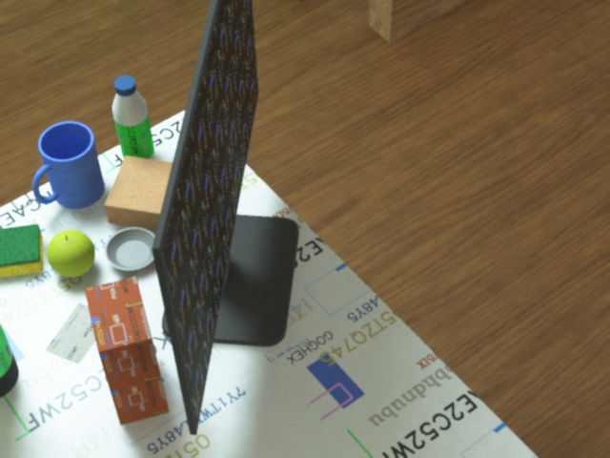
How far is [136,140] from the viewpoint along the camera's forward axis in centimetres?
162.6

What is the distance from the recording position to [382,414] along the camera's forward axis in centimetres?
140.0

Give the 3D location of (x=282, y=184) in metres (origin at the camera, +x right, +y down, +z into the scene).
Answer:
(-0.051, -0.100, 2.484)

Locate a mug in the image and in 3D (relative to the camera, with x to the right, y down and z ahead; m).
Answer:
(71, 175), at (-0.334, -0.077, 1.567)

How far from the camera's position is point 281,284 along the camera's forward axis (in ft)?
4.984

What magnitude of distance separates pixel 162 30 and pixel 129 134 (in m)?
1.271

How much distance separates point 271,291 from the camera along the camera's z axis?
4.961ft

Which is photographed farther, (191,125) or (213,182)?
(213,182)

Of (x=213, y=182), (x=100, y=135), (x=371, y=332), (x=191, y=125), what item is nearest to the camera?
(x=191, y=125)

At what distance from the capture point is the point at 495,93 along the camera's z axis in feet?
8.710

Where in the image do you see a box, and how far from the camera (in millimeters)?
[127,349], 1275 millimeters

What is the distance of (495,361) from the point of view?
85.88 inches

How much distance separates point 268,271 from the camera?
60.39 inches

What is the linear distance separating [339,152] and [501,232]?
42.4 cm

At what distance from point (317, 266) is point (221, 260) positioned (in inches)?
7.80

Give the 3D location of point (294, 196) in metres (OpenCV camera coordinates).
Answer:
(-0.022, -0.074, 2.462)

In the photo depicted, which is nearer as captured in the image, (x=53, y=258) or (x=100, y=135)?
(x=53, y=258)

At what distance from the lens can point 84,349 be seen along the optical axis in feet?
4.820

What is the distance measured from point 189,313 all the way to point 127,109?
48.9 centimetres
